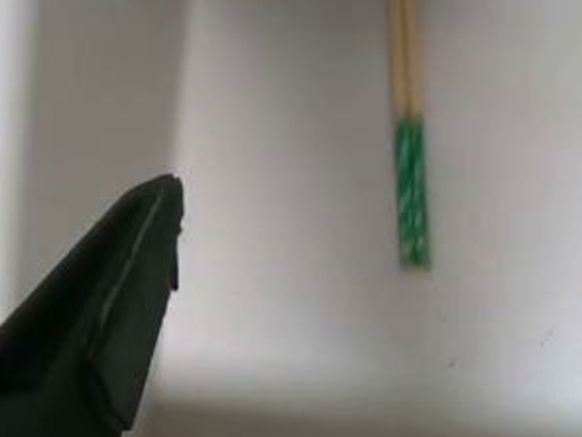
Query: Which is farther from the spot the photo was taken from, the point at column 120, row 154 or the point at column 307, row 353?
(A) the point at column 307, row 353
(B) the point at column 120, row 154
Result: A
Query: What is the true 3D distance from the point at column 390, row 75 to the point at column 465, row 337?
(A) 278 mm
(B) 70 mm
(C) 140 mm
Result: C
Query: What distance separates the point at column 465, row 337 from the camera?
(A) 326 mm
(B) 560 mm
Result: A
Query: Give an estimate of the distance between the point at column 258, row 434 and the point at column 120, row 154.
(A) 37 mm
(B) 170 mm
(C) 79 mm
Result: B
Query: which of the point at column 516, row 28 and the point at column 258, row 434 does the camera see from farther away
(A) the point at column 258, row 434
(B) the point at column 516, row 28
Result: A
Query: Say the depth of the point at column 390, row 75.
(A) 316 mm
(B) 220 mm
Result: A
